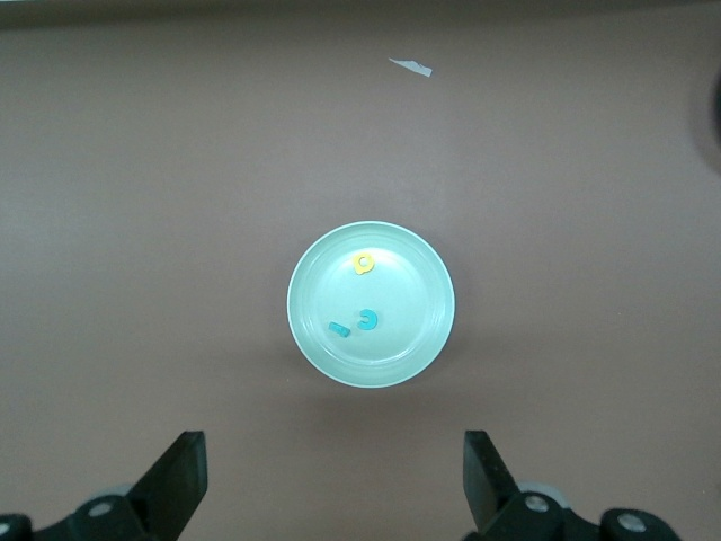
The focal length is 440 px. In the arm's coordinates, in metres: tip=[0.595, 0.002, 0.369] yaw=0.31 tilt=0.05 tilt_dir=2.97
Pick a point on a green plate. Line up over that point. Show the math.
Green plate: at (372, 301)
Spot straight below the gripper: (371, 306)
Offset right in the picture ≈ 0.001 m
Offset up in the picture ≈ 0.007 m
Picture right, in the arm's axes = (cos(yaw), sin(yaw)) = (cos(0.31), sin(0.31)) = (0.952, 0.305)
Picture up, in the arm's axes = (-sin(yaw), cos(yaw)) = (-0.305, 0.952)
Move = offset right × picture right + offset up × picture up = 0.001 × (0.952, 0.305) + 0.007 × (-0.305, 0.952) = (-0.001, 0.007) m
Target = tip + move = (0.595, 0.002) + (-0.001, 0.007) = (0.594, 0.009) m
Distance to move = √((-0.001)² + 0.007²) = 0.007 m
Already lined up (within 0.02 m)? 0.007 < 0.02, so yes
